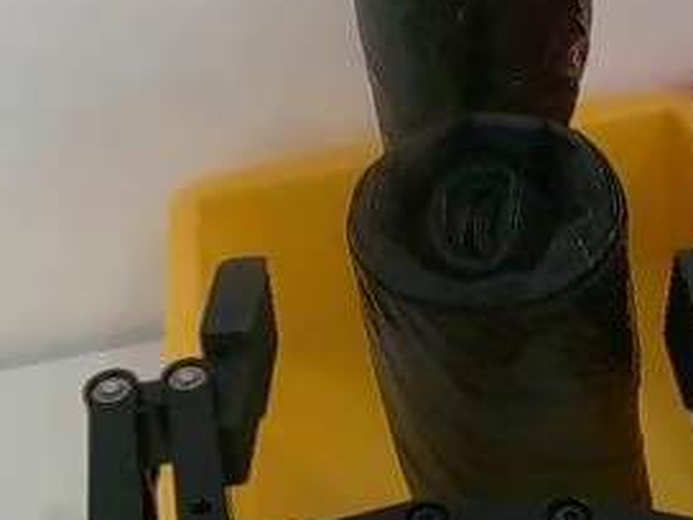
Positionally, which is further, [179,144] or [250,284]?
[179,144]

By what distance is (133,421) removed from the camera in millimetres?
152

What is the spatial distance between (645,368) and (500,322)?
196 millimetres

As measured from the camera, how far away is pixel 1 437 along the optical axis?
0.37 m

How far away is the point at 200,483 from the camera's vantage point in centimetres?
14.5

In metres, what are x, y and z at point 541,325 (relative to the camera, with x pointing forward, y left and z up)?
(0.151, -0.030, -0.010)

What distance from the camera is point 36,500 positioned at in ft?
1.12

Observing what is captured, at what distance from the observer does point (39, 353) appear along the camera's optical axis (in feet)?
1.32

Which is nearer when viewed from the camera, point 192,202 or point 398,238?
point 398,238

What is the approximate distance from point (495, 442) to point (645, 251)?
21.4cm

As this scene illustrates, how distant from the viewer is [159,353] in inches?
15.61

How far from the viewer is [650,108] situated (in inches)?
12.97

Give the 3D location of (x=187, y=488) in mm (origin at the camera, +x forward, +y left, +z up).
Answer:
(145, 22, -31)

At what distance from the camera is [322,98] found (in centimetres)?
34.1

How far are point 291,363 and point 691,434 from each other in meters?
0.14

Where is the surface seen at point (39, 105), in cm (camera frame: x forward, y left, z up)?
(33.8, 10.0, 5.1)

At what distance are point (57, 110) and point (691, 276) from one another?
23.8 cm

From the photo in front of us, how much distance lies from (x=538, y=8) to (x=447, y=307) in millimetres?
94

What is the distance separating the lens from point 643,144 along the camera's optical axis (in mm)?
334

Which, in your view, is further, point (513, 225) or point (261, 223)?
point (261, 223)

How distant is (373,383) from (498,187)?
198 mm
